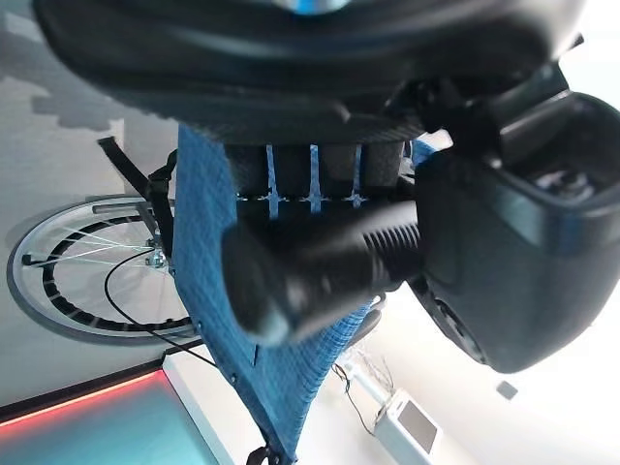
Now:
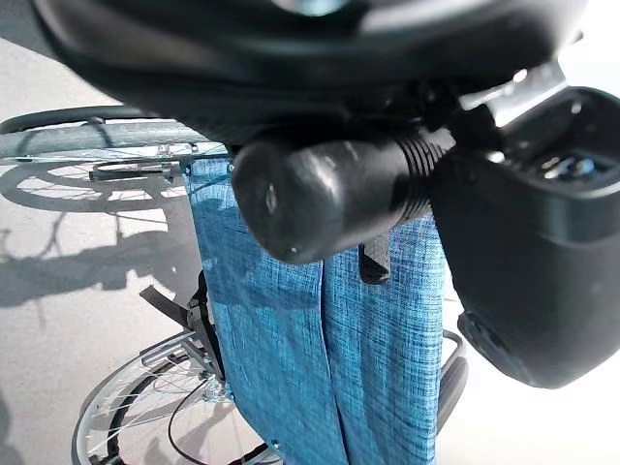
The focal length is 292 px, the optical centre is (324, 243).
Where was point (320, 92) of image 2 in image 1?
on the gripper
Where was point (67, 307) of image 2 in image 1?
hidden
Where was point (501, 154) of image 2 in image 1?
on the gripper
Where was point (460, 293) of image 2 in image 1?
on the gripper
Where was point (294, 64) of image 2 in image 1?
on the gripper
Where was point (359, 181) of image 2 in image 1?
moved
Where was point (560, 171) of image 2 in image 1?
on the gripper
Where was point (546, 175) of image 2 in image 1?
on the gripper
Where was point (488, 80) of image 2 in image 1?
on the gripper
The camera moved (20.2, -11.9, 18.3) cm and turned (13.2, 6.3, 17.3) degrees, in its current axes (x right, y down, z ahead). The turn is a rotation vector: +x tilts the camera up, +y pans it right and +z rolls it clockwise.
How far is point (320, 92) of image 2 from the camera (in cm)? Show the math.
Same point in image 1: it moves with the camera, so can't triangulate
Estimated depth ~ 5.7 cm
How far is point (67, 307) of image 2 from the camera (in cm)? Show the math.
Same point in image 1: hidden, so can't triangulate
Estimated depth ~ 67.0 cm
